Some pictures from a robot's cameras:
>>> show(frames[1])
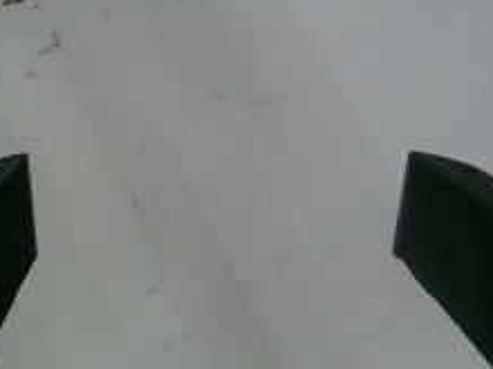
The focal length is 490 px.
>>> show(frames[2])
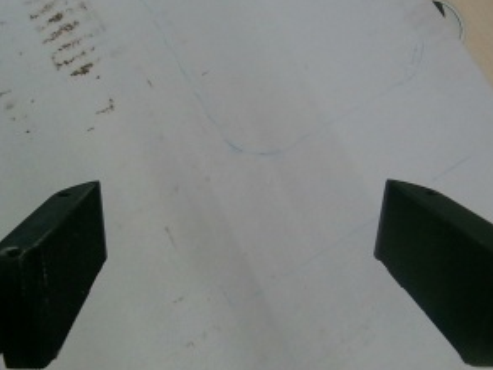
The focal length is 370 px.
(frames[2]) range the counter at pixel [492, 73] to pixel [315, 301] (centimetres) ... 25
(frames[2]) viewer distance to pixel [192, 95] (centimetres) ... 25
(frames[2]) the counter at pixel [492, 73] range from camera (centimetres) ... 32
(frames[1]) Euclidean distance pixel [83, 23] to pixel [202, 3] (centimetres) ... 7
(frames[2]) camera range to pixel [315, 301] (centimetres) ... 24
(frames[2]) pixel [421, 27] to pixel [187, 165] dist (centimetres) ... 21
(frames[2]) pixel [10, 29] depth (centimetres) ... 24
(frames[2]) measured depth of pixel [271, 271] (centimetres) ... 24
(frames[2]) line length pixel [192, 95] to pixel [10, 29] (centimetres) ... 14
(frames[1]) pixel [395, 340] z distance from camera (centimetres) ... 26
